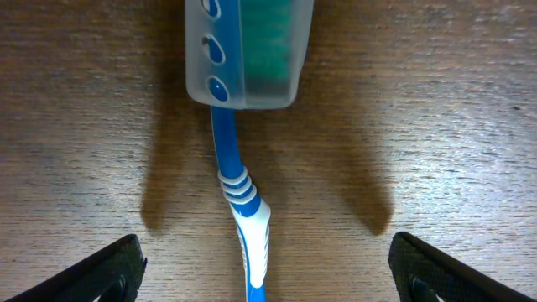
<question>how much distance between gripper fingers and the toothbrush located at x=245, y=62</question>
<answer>Around 66 mm to the toothbrush located at x=245, y=62.</answer>
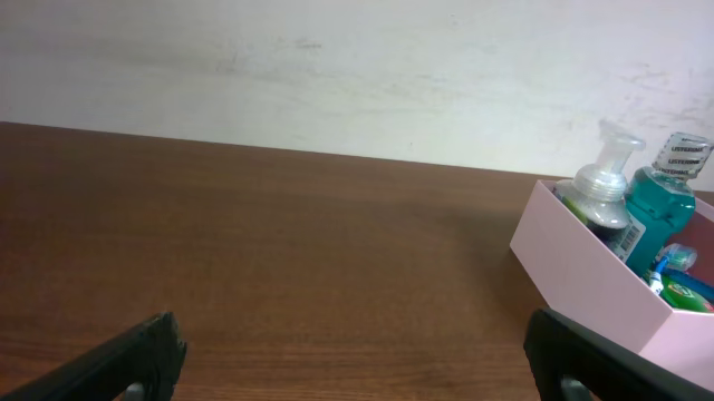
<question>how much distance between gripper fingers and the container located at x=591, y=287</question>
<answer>Around 299 mm to the container located at x=591, y=287.</answer>
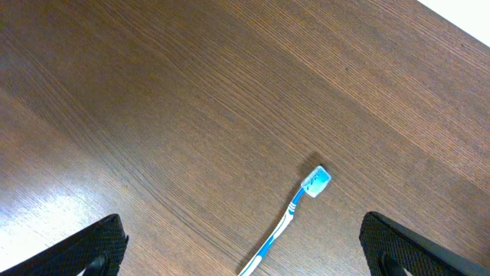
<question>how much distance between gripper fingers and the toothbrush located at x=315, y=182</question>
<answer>Around 240 mm to the toothbrush located at x=315, y=182.</answer>
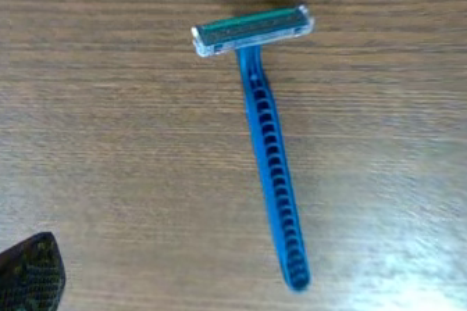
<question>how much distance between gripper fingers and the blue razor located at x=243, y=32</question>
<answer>Around 90 mm to the blue razor located at x=243, y=32.</answer>
